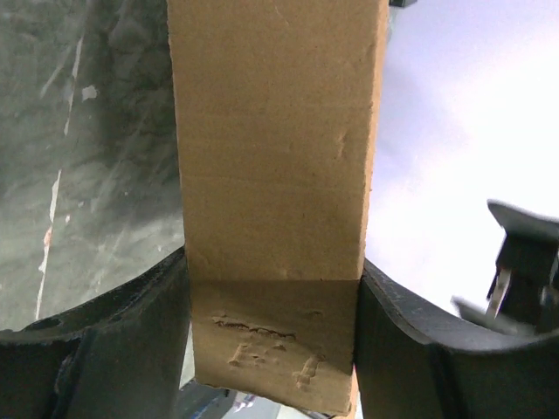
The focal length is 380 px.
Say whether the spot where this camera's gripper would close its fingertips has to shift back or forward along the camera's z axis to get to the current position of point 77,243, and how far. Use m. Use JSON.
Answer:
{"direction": "forward", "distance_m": 0.045}

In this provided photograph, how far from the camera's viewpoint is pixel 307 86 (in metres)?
0.101

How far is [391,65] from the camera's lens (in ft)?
2.368

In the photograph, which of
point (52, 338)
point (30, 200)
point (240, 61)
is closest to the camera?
point (52, 338)

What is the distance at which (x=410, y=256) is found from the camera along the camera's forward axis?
0.742 metres

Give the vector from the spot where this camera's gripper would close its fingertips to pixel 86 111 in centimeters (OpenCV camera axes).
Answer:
(-8.6, -6.3, 2.4)

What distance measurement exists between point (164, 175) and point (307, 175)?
6.00 inches

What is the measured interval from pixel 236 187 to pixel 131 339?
50mm

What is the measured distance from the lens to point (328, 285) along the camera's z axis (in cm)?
11.6

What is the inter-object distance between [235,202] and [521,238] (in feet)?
1.187

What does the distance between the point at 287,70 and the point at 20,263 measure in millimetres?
149

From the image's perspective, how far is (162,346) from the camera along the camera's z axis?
0.108 meters

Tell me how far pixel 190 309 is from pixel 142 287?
35mm

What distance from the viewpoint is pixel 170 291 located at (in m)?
0.112

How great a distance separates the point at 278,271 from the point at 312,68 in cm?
6.1

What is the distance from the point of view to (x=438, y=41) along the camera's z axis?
27.09 inches

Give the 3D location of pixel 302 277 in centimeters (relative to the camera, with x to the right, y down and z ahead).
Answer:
(0.7, 2.1, 11.8)

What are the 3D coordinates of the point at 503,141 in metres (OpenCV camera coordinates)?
(0.400, -0.121, 0.660)

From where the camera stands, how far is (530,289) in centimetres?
35.8

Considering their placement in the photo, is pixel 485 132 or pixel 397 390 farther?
pixel 485 132

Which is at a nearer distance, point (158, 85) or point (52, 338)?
point (52, 338)

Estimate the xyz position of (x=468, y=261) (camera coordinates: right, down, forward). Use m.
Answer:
(0.357, 0.098, 0.700)

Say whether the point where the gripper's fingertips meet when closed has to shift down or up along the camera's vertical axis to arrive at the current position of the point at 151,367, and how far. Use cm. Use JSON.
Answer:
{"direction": "down", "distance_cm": 2.3}

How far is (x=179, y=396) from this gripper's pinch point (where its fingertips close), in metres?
0.287

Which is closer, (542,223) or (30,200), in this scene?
(30,200)

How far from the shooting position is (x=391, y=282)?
0.104 metres

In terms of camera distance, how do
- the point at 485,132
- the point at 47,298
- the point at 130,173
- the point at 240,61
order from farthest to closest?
1. the point at 485,132
2. the point at 130,173
3. the point at 47,298
4. the point at 240,61
